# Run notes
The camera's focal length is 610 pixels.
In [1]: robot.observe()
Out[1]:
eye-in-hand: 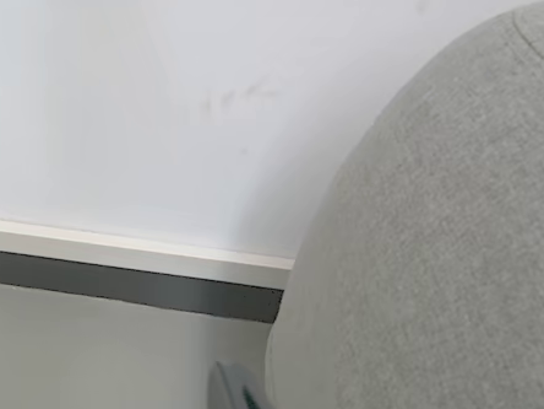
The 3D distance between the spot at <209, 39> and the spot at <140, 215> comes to 5.9 inches.
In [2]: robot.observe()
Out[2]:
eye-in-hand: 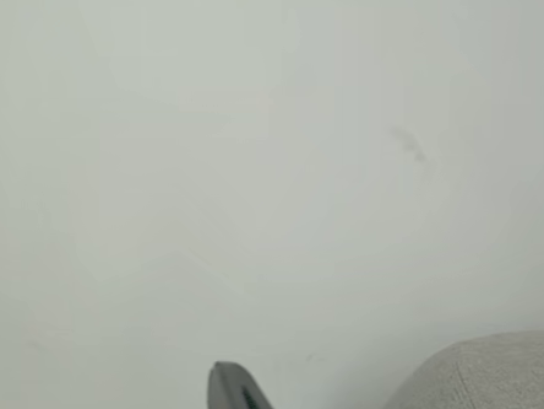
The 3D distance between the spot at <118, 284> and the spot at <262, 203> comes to 6.5 inches.
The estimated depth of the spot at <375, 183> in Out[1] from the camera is 11.0 inches.
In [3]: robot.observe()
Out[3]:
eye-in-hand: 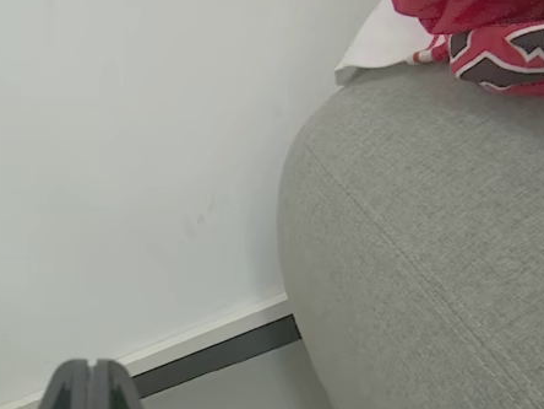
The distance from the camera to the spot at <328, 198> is 15.8 inches.
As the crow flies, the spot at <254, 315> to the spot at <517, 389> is 19.3 inches.
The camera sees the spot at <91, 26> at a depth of 21.2 inches.
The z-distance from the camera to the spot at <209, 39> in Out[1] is 17.0 inches.
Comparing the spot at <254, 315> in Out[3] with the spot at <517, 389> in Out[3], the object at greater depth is the spot at <254, 315> in Out[3].
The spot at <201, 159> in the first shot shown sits 18.9 inches from the camera.
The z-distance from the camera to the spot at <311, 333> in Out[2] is 24.4 inches.
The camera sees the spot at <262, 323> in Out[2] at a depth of 24.2 inches.
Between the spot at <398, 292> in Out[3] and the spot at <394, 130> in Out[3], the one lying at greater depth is the spot at <394, 130> in Out[3].
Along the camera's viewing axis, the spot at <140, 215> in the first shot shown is 19.8 inches out.
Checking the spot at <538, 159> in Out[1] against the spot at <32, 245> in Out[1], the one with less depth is the spot at <538, 159> in Out[1].
